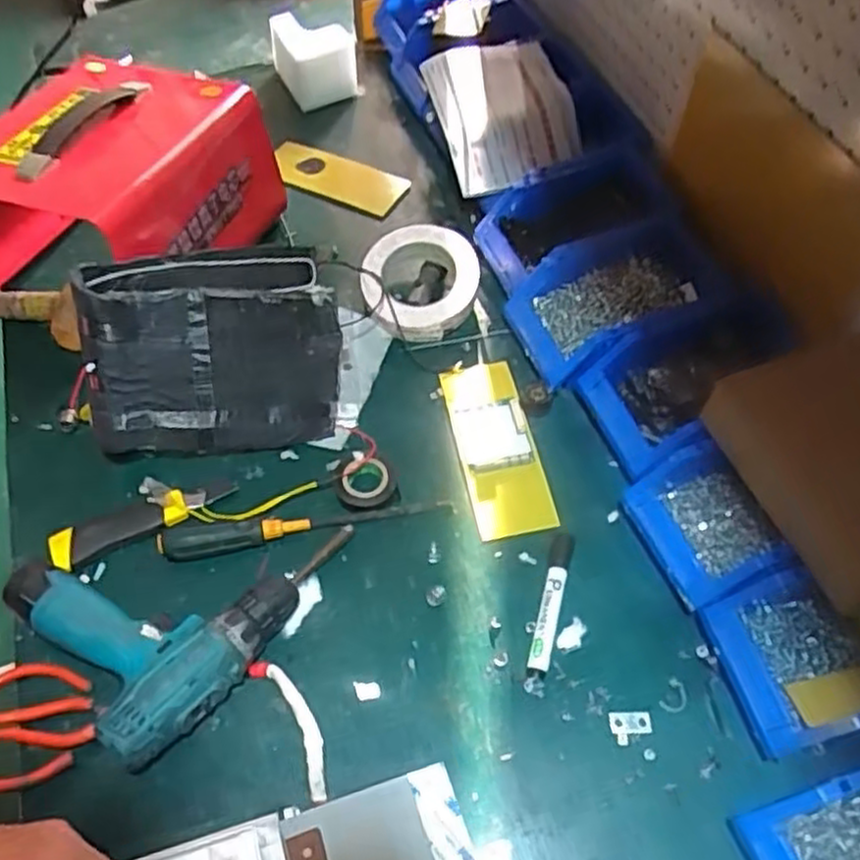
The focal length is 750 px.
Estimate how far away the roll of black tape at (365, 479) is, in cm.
69.1
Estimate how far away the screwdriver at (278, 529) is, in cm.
66.5
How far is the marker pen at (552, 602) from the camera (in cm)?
62.3
